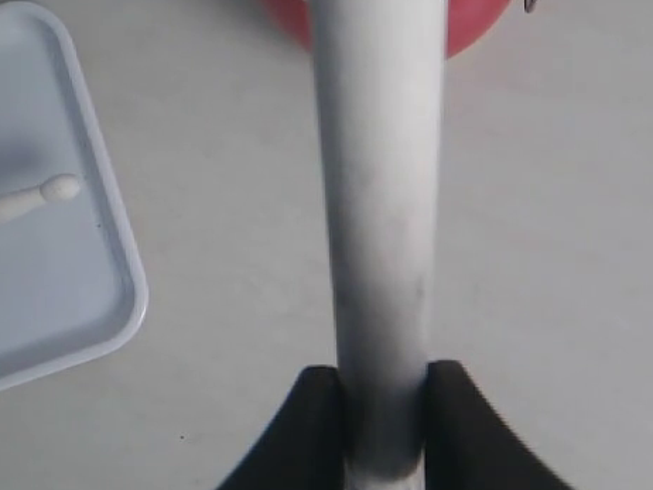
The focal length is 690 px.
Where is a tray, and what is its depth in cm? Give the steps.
Pixel: (3, 295)
Edges: (33, 4), (33, 379)
Size in the image = 379 - 4 = 375 px
True size: about 19.9 cm
Depth = focal length * true size / size in the image = 690 * 19.9 / 375 = 36.6 cm
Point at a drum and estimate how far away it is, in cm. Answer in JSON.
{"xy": [485, 19], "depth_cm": 30.8}
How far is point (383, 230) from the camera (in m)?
0.086
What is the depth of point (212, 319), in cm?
36.7
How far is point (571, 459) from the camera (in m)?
0.346
